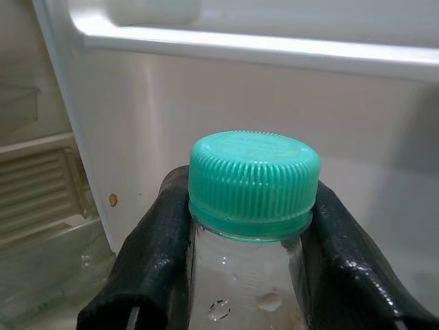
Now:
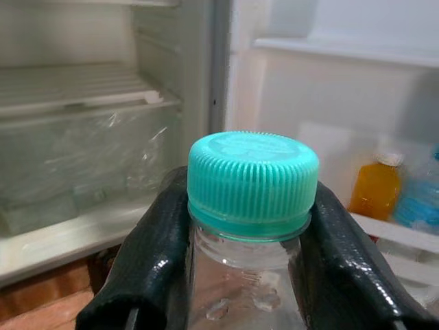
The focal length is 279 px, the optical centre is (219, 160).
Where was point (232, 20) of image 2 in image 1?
hidden
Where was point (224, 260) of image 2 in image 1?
moved
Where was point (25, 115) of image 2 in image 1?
out of view
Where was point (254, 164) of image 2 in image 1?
moved
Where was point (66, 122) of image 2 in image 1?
out of view
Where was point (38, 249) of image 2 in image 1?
out of view
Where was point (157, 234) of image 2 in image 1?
on the gripper
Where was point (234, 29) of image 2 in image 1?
hidden
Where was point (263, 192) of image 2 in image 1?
moved
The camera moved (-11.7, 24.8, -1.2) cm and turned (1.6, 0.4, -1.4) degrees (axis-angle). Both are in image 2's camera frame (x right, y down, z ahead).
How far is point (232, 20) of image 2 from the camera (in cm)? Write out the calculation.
Same point in image 1: hidden, so can't triangulate
Depth ≈ 30.6 cm
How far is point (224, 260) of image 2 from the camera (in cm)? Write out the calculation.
Same point in image 1: it moved, so can't triangulate
Depth ≈ 7.0 cm
